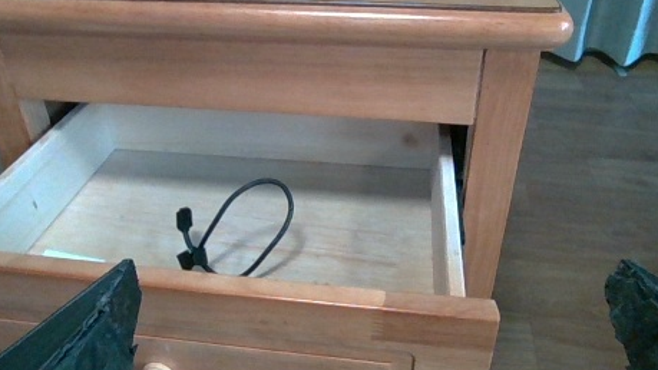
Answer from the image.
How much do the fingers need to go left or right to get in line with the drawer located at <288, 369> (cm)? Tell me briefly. Close to 2.5 cm to the left.
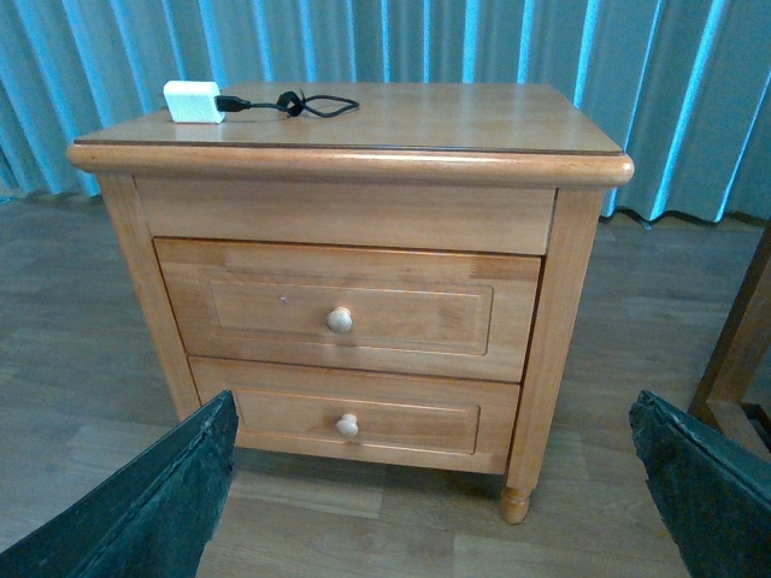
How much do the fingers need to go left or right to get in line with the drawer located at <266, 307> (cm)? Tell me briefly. Close to 13.3 cm to the left.
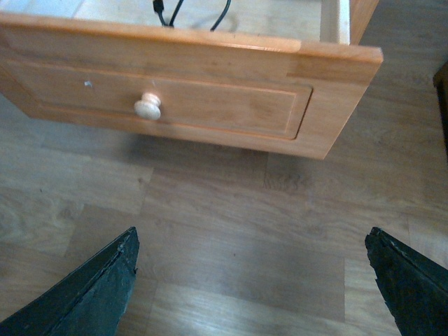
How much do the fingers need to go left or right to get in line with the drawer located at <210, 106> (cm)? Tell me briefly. Close to 2.2 cm to the left.
